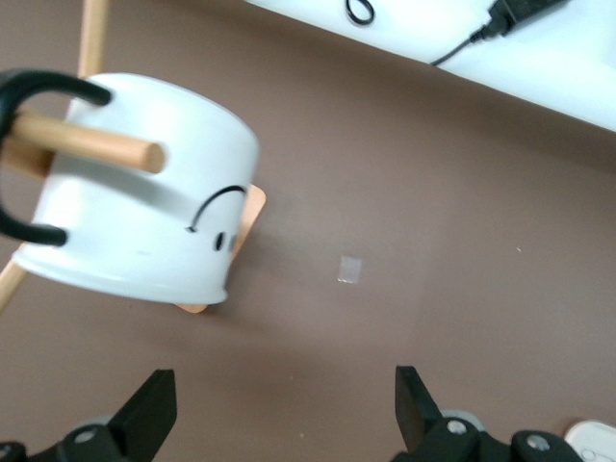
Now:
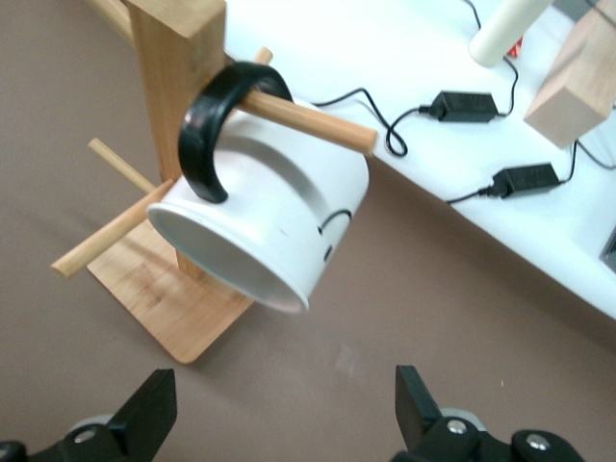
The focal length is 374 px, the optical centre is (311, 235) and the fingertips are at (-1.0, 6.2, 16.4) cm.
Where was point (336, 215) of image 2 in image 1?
[211, 202]
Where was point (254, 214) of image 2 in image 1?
[100, 245]
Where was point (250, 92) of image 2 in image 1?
[17, 118]
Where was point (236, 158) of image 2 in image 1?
[68, 183]
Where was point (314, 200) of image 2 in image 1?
[169, 202]
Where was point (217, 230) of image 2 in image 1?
[66, 277]
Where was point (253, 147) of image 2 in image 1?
[84, 164]
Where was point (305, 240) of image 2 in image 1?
[175, 247]
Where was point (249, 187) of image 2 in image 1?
[86, 216]
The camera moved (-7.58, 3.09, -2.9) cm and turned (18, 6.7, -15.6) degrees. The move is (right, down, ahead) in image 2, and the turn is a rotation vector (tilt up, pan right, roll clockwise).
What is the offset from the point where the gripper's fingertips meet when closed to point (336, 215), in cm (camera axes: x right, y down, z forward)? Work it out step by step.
Same point in image 1: (211, 202)
Lens distortion: small
Without the rotation = (211, 202) rotated by (-18, -6.7, 15.6) degrees = (158, 287)
Disparity in x = 158 - 336 = -178 px
Pixels from centre = 158 - 311 = -153 px
Depth = (focal length × move right - pixels from centre × move ahead) / disparity = (374 × (-7.58) - (-153) × (-2.9)) / (-178) = (-2834.92 - 443.7) / (-178) = -3278.62 / (-178) = 18.4 cm
Right of the camera = (x - centre x) × depth / focal length = (336 - 311) × 18.4 / 374 = 1.2 cm
Down from the camera = (y - centre y) × depth / focal length = (215 - 235) × 18.4 / 374 = -1.0 cm
From the fingertips = (right, down, depth) - fingertips = (1.2, -1.0, 18.4) - (-1.0, 6.2, 16.4) = (2.2, -7.2, 2.0) cm
Between the fingers? no
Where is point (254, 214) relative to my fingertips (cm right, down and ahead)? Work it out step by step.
Same point in image 1: (100, 245)
Lens distortion: small
Without the rotation = (100, 245) rotated by (-18, -6.7, 15.6) degrees = (18, 299)
Disparity in x = 18 - 254 = -236 px
Pixels from centre = 18 - 311 = -293 px
Depth = (focal length × move right - pixels from centre × move ahead) / disparity = (374 × (-7.58) - (-293) × (-2.9)) / (-236) = (-2834.92 - 849.7) / (-236) = -3684.62 / (-236) = 15.6 cm
Right of the camera = (x - centre x) × depth / focal length = (254 - 311) × 15.6 / 374 = -2.4 cm
Down from the camera = (y - centre y) × depth / focal length = (214 - 235) × 15.6 / 374 = -0.9 cm
From the fingertips = (right, down, depth) - fingertips = (-2.4, -0.9, 15.6) - (-1.0, 6.2, 16.4) = (-1.4, -7.1, -0.8) cm
Between the fingers? no
